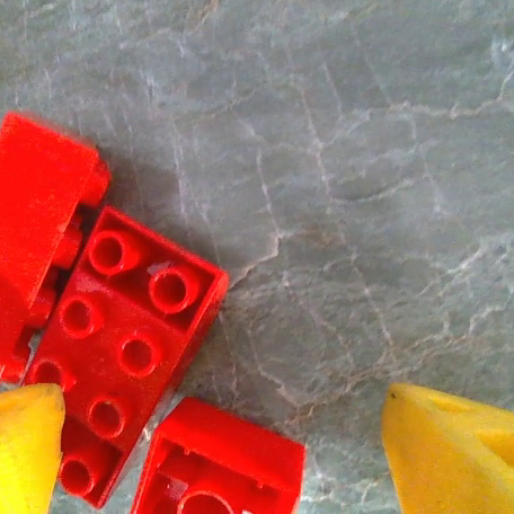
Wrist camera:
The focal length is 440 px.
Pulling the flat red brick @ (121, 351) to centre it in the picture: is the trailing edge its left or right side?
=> left
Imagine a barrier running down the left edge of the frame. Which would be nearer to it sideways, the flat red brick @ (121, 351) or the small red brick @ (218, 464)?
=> the flat red brick
